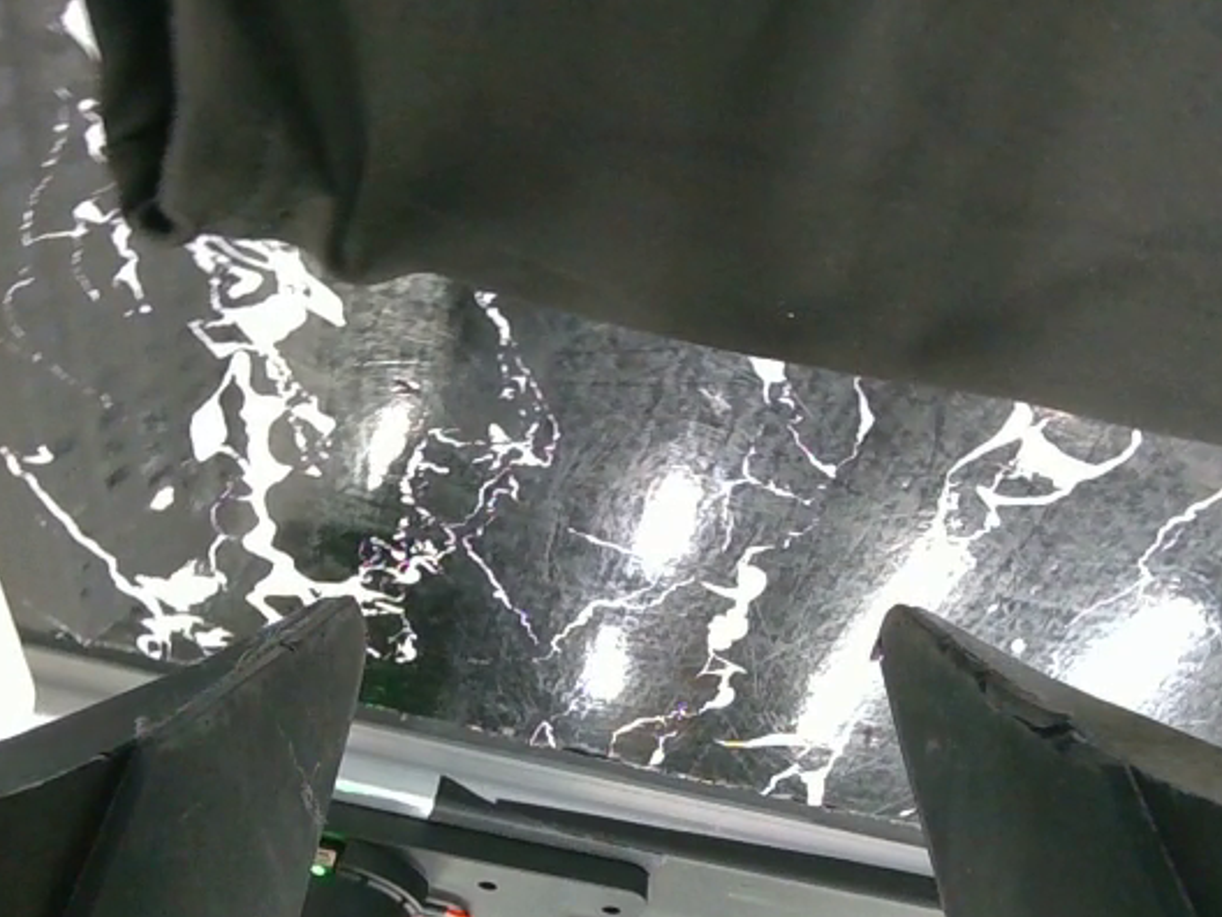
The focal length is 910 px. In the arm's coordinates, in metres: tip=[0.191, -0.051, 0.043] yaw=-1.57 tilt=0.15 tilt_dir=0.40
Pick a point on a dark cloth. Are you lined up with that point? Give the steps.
Dark cloth: at (1061, 174)
Going straight down, the gripper lands at: (637, 480)
Error right in the image ≈ 0.061 m
Error up in the image ≈ 0.063 m
Image right, in the arm's axes = (cos(yaw), sin(yaw)) = (cos(-1.57), sin(-1.57)) = (0.001, -1.000)
Image up, in the arm's axes = (-sin(yaw), cos(yaw)) = (1.000, 0.001)
Move = error right · image right + error up · image up = 0.061 · (0.001, -1.000) + 0.063 · (1.000, 0.001) = (0.063, -0.061) m
Goal = tip + move = (0.191, -0.051) + (0.063, -0.061) = (0.254, -0.112) m
Distance to move = √(0.063² + (-0.061)²) = 0.088 m
Lined up (within 0.02 m)? 0.088 ≥ 0.02, so no
